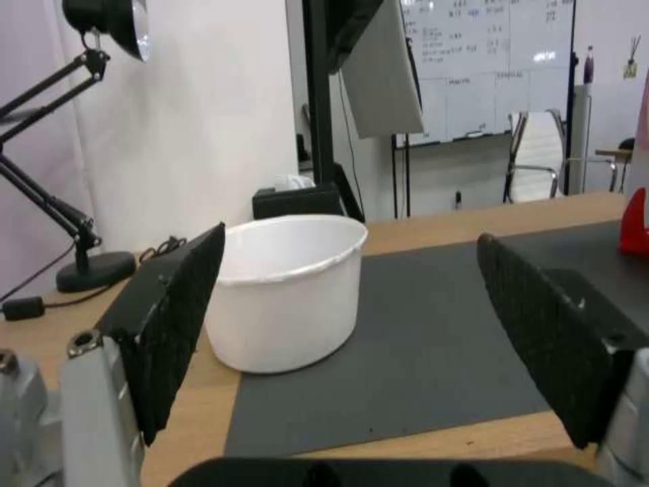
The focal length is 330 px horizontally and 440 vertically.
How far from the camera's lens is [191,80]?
80.7 centimetres

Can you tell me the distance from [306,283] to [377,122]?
1.85 meters

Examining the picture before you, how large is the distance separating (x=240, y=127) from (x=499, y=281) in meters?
0.81

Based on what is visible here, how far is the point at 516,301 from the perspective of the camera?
10.1cm

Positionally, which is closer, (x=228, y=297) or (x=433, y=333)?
(x=228, y=297)

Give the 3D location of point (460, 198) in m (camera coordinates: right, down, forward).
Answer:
(1.369, -0.346, 3.280)

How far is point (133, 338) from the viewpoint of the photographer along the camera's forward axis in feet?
0.24

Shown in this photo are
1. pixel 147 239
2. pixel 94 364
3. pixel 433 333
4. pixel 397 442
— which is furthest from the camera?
pixel 147 239

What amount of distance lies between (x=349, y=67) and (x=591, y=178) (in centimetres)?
261.1

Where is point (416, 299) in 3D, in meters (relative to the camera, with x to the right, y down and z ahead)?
(0.132, 0.058, 0.467)

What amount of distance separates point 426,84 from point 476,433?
2947 mm

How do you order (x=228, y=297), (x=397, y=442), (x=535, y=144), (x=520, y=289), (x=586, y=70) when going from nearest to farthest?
1. (x=520, y=289)
2. (x=397, y=442)
3. (x=228, y=297)
4. (x=535, y=144)
5. (x=586, y=70)

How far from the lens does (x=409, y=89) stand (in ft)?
5.83

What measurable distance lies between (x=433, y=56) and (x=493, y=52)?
0.56 m

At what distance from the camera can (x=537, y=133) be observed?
256.4 centimetres

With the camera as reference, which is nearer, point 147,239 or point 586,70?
point 147,239

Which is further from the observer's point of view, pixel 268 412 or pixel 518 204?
pixel 518 204

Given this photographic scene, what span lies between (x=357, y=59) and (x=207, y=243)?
1950 mm

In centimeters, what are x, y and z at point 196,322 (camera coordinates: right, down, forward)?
(-4.1, 1.9, 10.5)

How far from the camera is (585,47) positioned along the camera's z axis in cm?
302.0

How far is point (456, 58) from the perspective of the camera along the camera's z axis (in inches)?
111.79

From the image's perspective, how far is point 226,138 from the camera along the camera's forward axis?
0.84 metres

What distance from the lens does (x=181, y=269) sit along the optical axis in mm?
93
